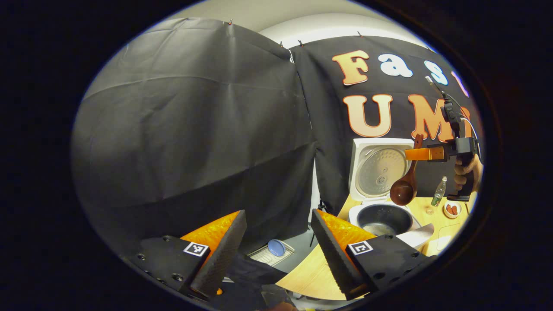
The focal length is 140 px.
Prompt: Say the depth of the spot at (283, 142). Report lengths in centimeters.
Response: about 75.3 cm

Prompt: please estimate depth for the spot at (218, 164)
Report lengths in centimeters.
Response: about 43.4 cm

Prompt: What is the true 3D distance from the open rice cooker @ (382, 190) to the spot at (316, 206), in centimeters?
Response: about 100.1 cm

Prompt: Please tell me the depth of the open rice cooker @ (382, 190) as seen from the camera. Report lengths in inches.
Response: about 14.7 in

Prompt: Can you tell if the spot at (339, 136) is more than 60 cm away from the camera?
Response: yes

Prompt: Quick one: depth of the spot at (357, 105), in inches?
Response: about 29.6 in

